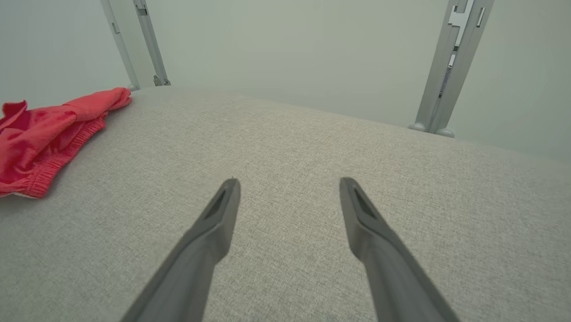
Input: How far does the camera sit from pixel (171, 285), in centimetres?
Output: 6.0 centimetres
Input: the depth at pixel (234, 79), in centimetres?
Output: 84.6 centimetres
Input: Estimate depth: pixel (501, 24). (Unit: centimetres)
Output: 46.1 centimetres
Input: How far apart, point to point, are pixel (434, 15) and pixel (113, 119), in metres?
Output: 0.635 metres
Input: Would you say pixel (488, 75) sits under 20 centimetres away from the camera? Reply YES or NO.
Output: NO
